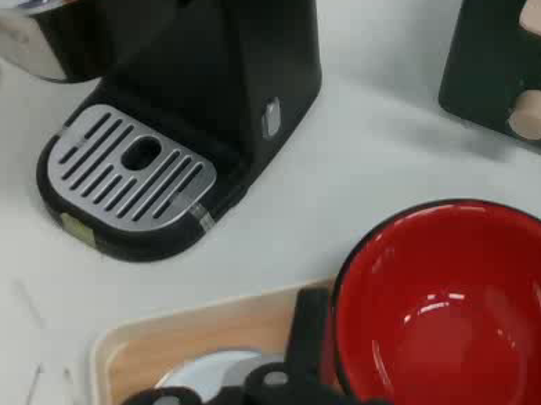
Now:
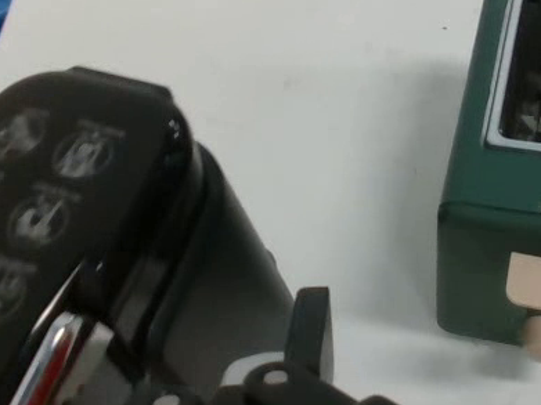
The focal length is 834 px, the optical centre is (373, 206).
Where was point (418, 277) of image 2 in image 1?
[427, 66]
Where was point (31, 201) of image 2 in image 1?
out of view
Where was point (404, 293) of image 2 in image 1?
[412, 75]
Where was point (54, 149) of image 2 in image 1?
out of view
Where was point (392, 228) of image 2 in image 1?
[413, 24]
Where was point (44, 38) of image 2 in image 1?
out of view
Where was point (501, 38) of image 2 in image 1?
out of view
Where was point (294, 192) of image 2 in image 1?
out of view
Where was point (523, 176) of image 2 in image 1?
out of view
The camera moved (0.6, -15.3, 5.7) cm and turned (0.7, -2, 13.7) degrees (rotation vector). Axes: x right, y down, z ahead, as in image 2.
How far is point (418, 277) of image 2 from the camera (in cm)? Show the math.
Same point in image 1: (427, 66)
Lens distortion: small
Without the rotation = (427, 66) rotated by (-0.7, 2, -13.7) degrees = (422, 64)
Shift in y = 64 - 277 = -213 px
Pixels from centre = 64 - 206 = -142 px
Depth = (focal length * move down - pixels from centre * move ahead) / shift = (834 * (-15.3) - (-142) * 5.7) / (-213) = (-12760.2 - (-809.4)) / (-213) = -11950.8 / (-213) = 56.1 cm
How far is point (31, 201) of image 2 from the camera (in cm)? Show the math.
Same point in image 1: out of view, so can't triangulate
Depth by eye ~ 31.9 cm
